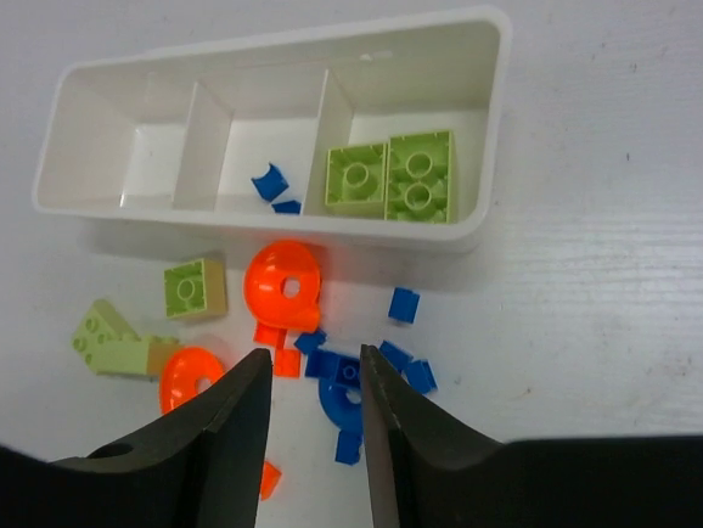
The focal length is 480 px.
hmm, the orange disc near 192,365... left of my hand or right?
Left!
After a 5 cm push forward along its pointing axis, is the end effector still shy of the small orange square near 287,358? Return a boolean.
true
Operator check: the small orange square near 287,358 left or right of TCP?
Looks like left.
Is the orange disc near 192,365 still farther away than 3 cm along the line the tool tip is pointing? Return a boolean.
true
